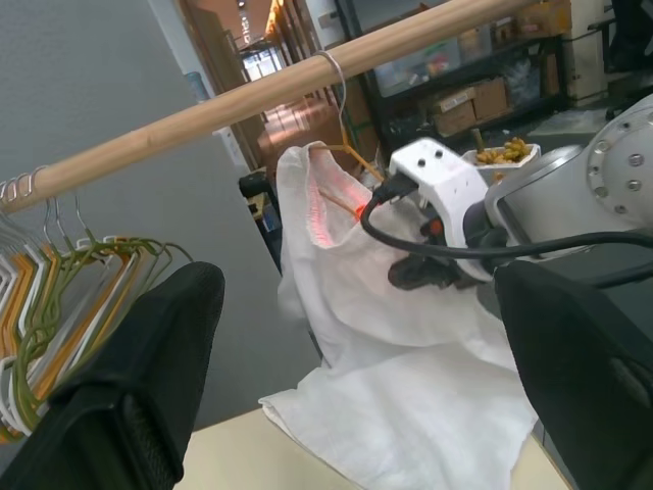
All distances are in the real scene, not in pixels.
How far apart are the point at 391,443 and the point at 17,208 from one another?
15.17 inches

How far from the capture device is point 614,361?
0.203 feet

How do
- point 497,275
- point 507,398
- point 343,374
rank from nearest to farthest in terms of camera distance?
point 497,275
point 507,398
point 343,374

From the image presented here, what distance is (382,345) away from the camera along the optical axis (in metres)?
0.41

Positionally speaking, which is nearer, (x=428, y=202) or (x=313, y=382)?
(x=428, y=202)

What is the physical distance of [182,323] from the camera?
74mm

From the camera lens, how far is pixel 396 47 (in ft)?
0.91

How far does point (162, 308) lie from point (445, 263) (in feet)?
0.81

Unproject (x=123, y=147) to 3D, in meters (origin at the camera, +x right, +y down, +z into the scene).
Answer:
(-0.161, -0.080, 0.319)

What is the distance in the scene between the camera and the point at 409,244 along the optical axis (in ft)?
0.81

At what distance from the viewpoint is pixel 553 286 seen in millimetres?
78

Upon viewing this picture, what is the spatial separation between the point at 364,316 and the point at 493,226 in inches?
6.66

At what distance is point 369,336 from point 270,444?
14.5cm

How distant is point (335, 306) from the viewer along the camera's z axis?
0.39m

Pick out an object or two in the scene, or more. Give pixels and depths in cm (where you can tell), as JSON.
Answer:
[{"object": "wooden rail", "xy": [256, 95], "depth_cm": 29.6}, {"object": "white fabric shorts", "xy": [387, 338], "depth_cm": 38.0}, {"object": "thin wire hanger", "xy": [345, 147]}]

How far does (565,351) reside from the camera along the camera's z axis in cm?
7.3

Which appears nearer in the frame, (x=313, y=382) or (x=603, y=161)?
(x=603, y=161)

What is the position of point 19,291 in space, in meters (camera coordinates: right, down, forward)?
(-0.280, 0.040, 0.364)
